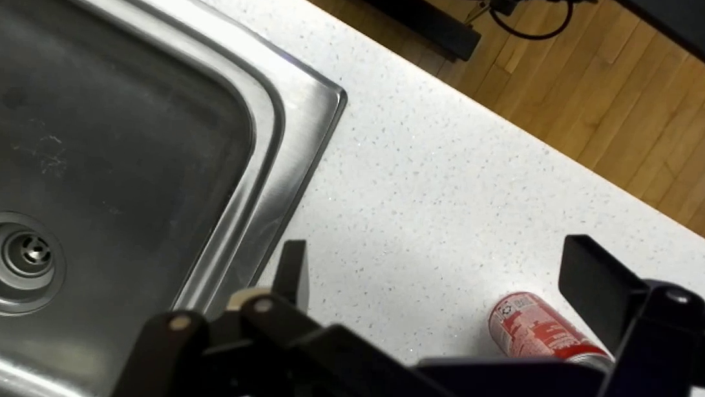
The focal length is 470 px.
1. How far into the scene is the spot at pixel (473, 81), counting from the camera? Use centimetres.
131.0 cm from the camera.
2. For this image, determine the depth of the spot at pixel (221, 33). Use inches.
Its depth is about 13.9 in.
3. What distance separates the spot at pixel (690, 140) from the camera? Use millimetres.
It's about 1432 mm away.
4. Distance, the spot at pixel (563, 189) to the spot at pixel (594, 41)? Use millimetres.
About 1127 mm, straight-line.
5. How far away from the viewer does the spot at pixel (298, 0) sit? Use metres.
It's 0.361 m away.
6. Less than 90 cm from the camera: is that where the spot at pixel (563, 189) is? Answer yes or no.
Yes
